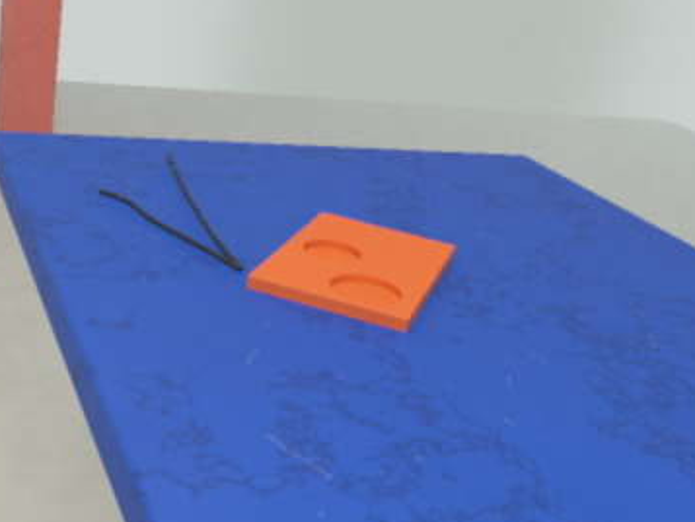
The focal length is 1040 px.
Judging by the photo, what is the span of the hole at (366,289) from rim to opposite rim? 4.6cm.
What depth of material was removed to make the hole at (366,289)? 0.5cm.
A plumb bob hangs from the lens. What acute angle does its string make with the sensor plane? 20 degrees.
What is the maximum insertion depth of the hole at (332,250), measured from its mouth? 0.5cm.
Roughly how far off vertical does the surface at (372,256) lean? 90 degrees.
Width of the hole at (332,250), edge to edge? 4.1cm.
